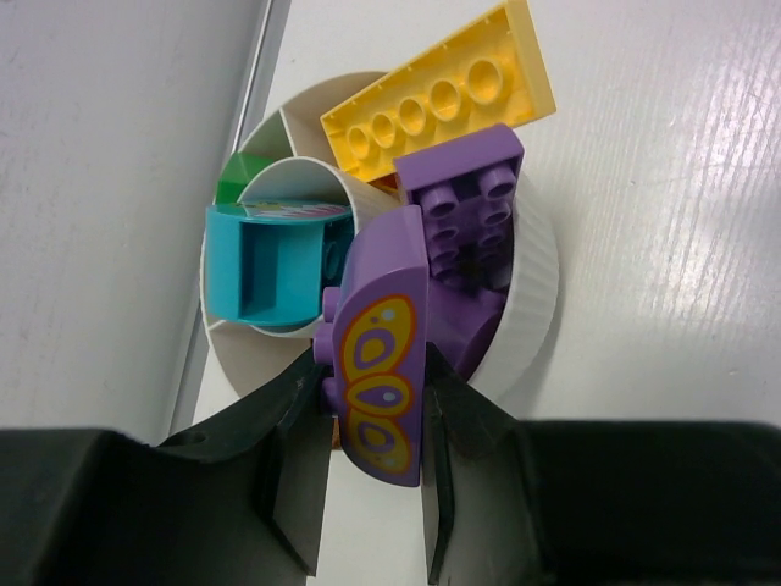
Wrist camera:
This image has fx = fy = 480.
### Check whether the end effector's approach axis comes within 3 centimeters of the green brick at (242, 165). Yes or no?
no

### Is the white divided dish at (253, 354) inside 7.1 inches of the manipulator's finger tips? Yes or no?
yes

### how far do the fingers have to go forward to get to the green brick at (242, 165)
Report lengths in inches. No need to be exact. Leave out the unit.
4

